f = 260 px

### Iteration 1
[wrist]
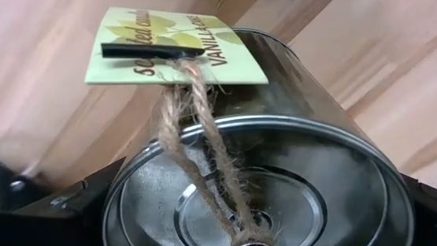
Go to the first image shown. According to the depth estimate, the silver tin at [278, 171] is 76 mm from the camera.

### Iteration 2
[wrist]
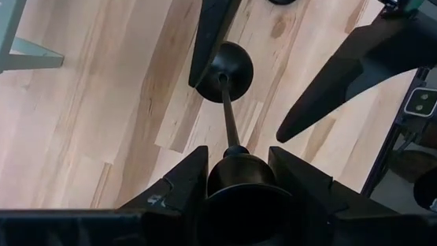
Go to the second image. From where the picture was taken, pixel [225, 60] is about 273 mm away.
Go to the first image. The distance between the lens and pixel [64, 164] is 264 mm.
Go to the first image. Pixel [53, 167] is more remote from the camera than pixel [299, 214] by 181 mm.
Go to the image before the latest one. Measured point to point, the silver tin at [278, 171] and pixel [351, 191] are 24 mm apart.
